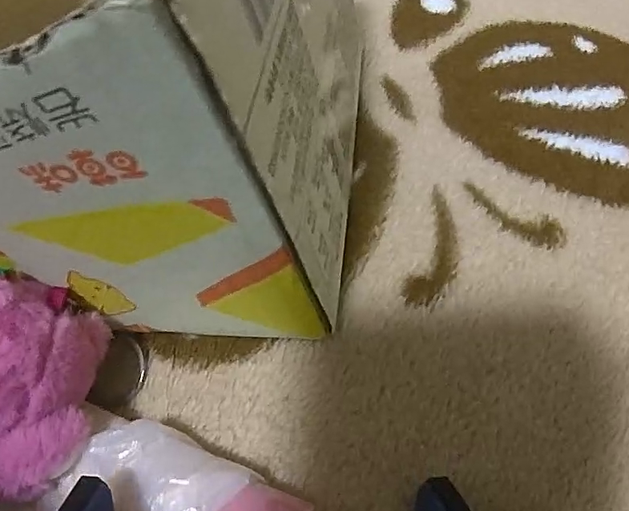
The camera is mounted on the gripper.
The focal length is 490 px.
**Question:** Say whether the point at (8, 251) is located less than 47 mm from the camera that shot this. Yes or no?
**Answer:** no

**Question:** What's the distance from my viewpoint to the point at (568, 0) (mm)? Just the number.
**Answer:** 215

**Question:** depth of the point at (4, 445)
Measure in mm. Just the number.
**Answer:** 101

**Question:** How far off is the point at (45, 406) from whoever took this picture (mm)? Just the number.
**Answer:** 108

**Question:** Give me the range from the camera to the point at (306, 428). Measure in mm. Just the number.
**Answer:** 128

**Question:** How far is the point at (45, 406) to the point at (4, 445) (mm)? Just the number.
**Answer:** 16

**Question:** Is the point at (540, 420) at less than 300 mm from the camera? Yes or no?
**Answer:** yes

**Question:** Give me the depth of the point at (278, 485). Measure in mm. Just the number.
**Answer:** 120

